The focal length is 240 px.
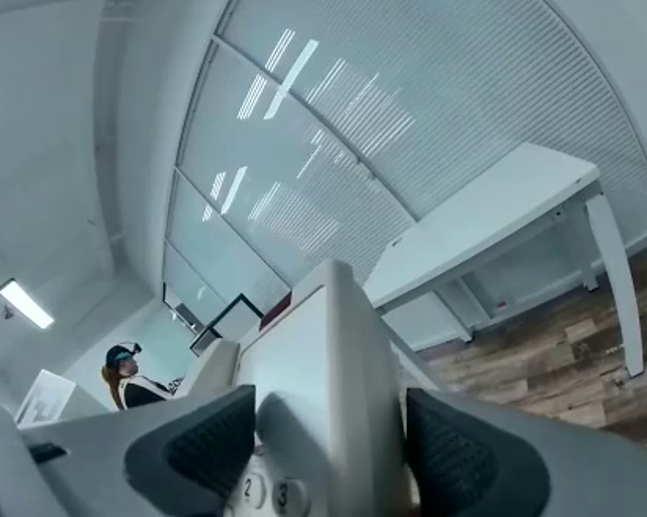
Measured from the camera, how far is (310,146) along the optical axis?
1.214m

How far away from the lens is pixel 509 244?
46.0 centimetres

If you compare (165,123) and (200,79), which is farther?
(165,123)

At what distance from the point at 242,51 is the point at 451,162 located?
129.6 cm

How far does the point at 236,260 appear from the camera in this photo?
6.669ft

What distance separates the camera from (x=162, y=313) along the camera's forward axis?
149.14 inches

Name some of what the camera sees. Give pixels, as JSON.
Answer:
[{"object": "grey round-button keypad", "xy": [264, 502]}]

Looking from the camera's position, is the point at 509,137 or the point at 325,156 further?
the point at 325,156

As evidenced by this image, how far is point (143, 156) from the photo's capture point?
1.984 metres

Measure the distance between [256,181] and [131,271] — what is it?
4.086m

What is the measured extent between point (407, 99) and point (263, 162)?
35.45 inches

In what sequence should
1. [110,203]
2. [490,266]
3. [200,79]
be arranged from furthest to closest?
[110,203] > [200,79] > [490,266]

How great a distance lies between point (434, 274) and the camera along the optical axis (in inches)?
22.80

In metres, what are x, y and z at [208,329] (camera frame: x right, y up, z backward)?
(-0.951, -0.578, -1.796)

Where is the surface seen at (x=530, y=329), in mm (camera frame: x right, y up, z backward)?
(1025, -345, -927)

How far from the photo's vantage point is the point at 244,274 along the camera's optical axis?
6.833 ft

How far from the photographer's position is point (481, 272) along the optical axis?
1095mm

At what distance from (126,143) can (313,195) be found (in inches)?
94.32
